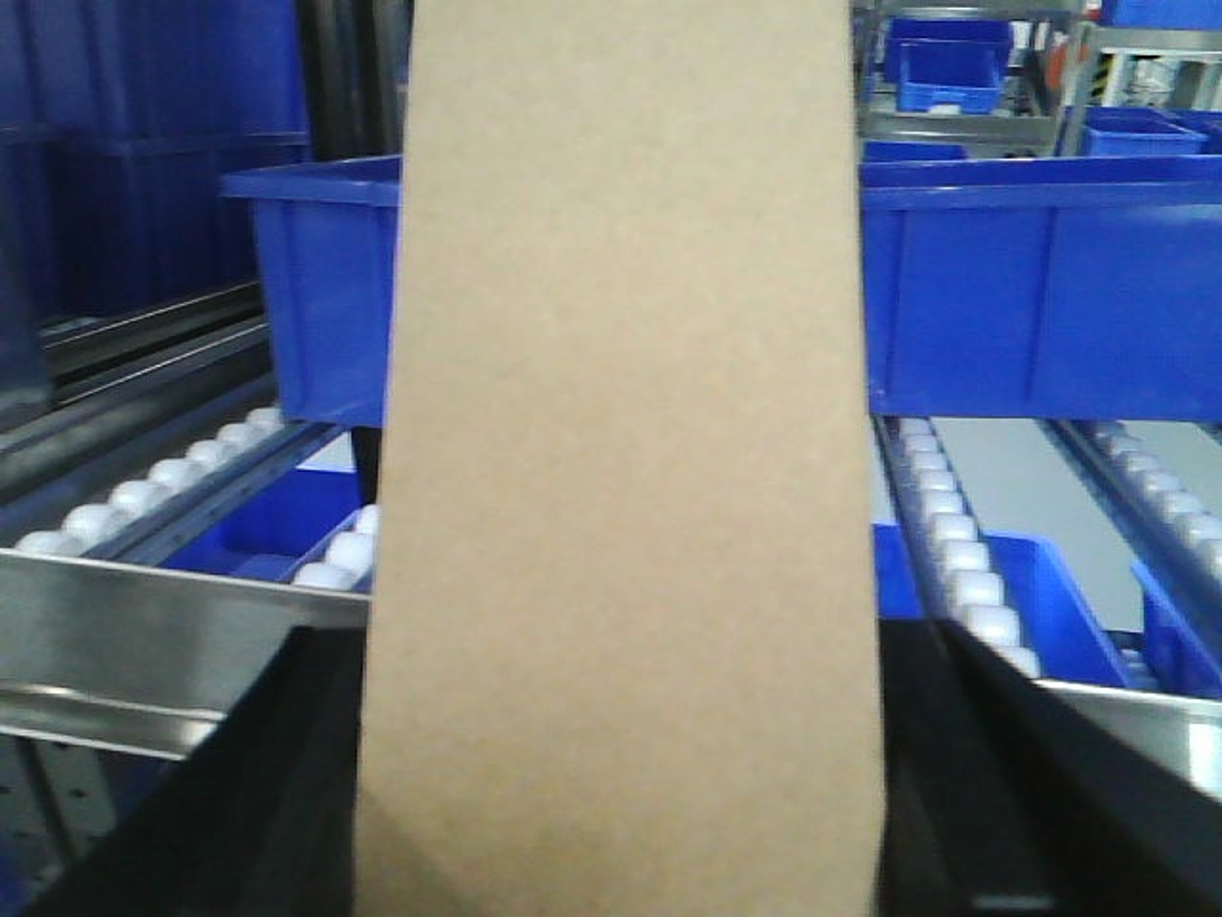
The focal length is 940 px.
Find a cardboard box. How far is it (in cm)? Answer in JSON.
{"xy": [621, 480], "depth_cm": 9.1}
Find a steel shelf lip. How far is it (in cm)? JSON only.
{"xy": [155, 640], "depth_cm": 44.1}
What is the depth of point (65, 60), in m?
0.955
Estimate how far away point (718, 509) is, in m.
0.090
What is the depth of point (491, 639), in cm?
8.8
